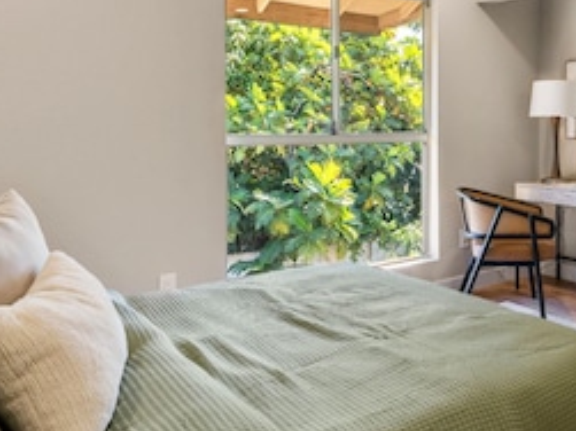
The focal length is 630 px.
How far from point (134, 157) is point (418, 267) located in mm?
2050

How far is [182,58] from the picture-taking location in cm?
324

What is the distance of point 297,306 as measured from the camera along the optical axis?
2.12m

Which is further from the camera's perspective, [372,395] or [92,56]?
[92,56]

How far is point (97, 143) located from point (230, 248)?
94 cm

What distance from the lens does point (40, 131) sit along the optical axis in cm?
297

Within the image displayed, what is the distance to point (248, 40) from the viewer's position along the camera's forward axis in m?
3.55

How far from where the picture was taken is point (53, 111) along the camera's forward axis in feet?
9.79

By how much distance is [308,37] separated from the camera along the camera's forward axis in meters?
3.75

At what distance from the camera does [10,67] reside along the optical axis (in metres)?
2.88

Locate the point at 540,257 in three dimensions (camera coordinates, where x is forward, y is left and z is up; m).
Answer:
(3.68, -1.55, -0.26)

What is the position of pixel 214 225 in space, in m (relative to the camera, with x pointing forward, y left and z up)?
(3.43, 0.35, -0.03)

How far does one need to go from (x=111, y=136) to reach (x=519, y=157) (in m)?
2.94

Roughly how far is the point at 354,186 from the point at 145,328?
8.01 feet

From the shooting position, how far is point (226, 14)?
3367mm

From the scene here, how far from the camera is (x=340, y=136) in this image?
12.7ft

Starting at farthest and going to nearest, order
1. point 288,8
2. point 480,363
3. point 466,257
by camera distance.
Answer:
point 466,257
point 288,8
point 480,363

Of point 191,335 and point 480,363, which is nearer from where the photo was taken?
point 480,363

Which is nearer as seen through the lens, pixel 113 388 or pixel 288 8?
pixel 113 388

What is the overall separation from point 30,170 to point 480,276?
300 centimetres

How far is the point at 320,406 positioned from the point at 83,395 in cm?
45

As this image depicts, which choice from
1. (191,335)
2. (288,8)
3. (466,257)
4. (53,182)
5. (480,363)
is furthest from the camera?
(466,257)

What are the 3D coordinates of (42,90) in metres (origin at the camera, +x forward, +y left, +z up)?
(2.95, 1.04, 0.57)
